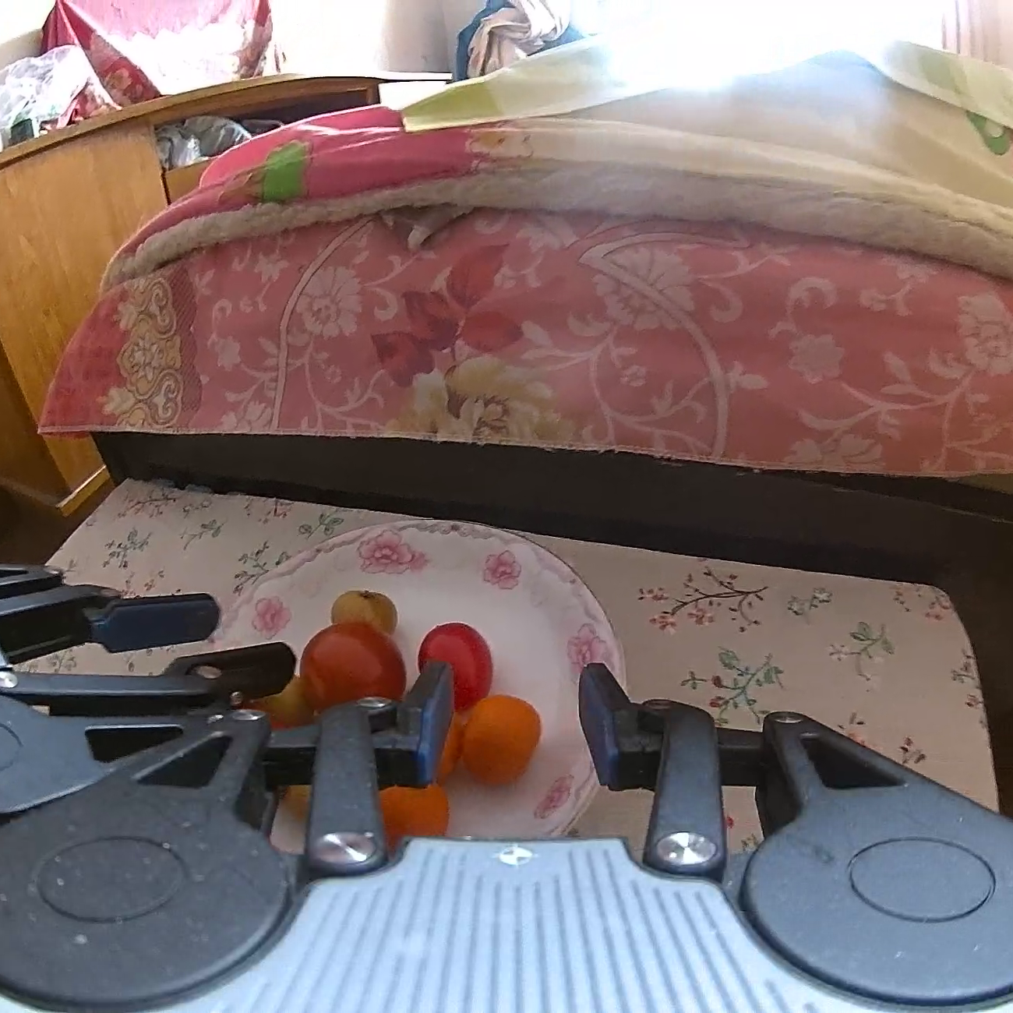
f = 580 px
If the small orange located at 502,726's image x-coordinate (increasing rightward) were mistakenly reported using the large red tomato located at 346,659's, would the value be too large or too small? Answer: too small
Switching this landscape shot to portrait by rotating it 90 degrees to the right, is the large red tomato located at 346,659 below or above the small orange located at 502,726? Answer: above
